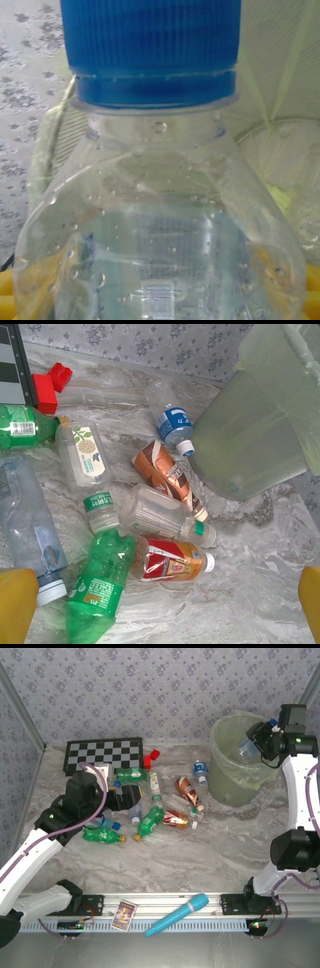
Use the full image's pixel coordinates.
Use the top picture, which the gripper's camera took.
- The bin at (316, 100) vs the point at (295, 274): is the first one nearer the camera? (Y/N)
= N.
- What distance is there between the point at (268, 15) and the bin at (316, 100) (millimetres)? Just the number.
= 145
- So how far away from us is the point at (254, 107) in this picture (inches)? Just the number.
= 13
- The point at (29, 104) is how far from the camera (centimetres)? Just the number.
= 41
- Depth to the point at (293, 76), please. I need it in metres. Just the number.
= 0.24
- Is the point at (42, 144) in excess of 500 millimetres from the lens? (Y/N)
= N.
